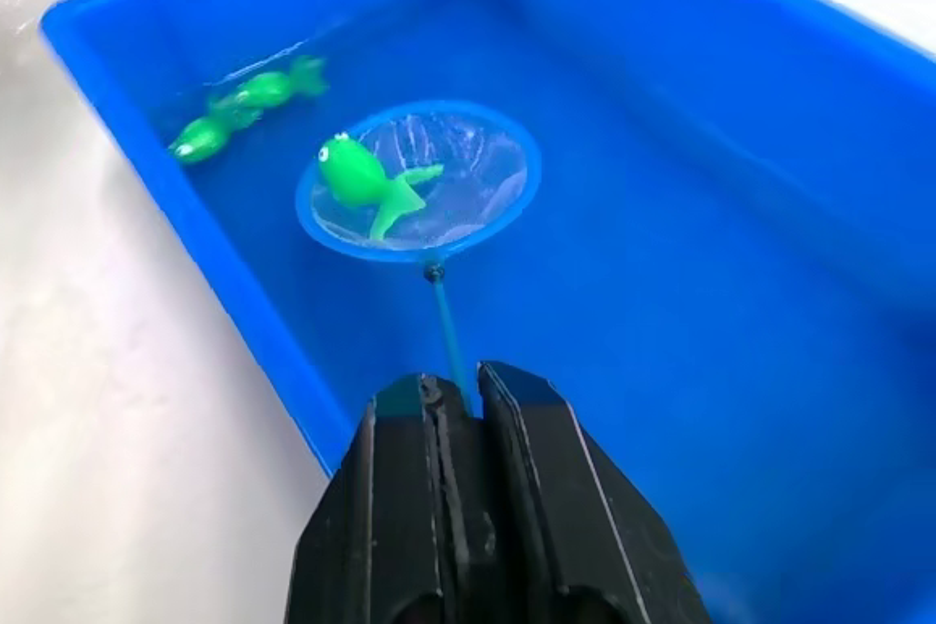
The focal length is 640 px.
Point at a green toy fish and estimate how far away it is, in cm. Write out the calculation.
Location: (351, 170)
Opposite edges: (322, 174), (422, 207)
Span in the image = √((422 - 322)² + (207 - 174)²) = 105 px
True span ≈ 3.3 cm
Distance = focal length · true span / span in the image = 640 · 3.3 / 105 = 20.1 cm
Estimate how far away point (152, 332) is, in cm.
23.7
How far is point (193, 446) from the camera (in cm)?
21.4
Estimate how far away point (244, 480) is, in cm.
20.5
